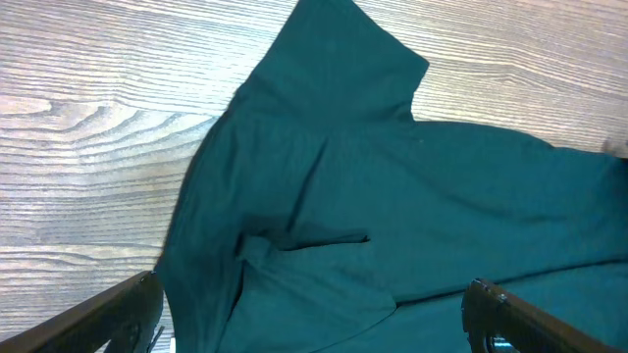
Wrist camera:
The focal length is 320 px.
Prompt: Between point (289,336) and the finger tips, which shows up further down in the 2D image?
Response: point (289,336)

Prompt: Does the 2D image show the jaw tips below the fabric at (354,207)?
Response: yes

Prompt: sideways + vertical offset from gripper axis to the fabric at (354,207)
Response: right by 0.043 m; down by 0.107 m

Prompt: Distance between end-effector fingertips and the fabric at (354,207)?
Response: 0.251 m

